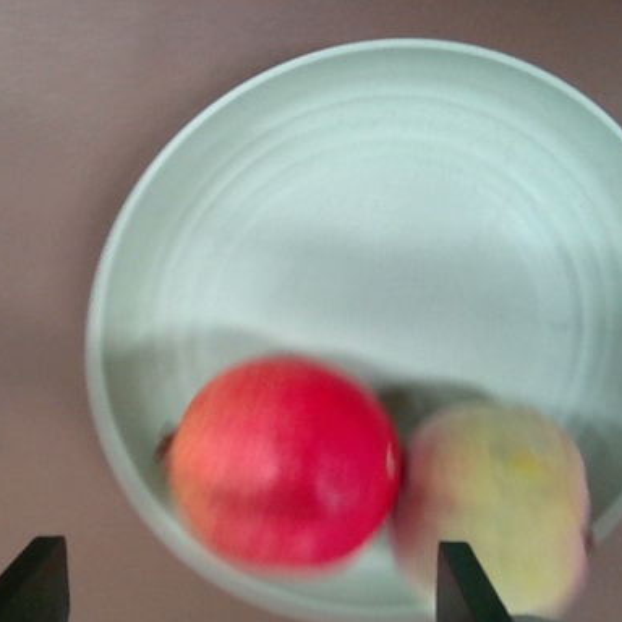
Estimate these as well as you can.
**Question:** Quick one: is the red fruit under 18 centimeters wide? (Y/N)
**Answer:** Y.

